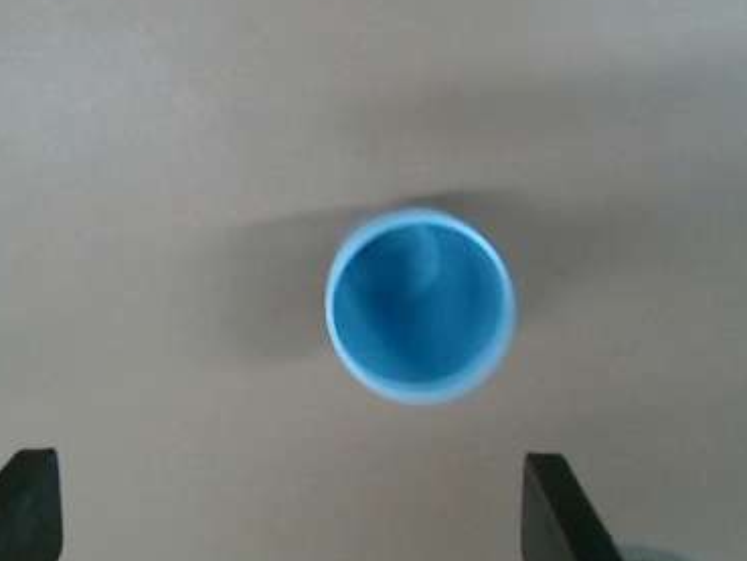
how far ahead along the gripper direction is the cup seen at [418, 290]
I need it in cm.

About 25.9 cm

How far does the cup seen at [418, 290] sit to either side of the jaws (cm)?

5.2 cm right

